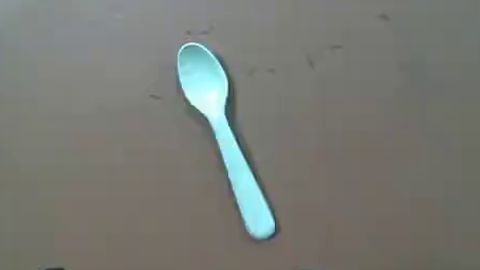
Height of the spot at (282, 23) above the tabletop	0.000 m
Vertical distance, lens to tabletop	0.290 m
